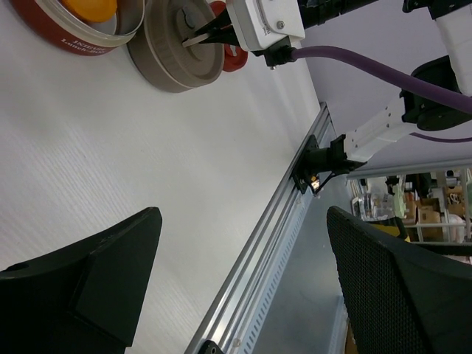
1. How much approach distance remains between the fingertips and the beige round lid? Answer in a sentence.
In the pointing direction, the distance still to close between the jaws and the beige round lid is 26.6 cm.
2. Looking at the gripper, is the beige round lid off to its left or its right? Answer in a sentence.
In this image, the beige round lid sits on the gripper's left.
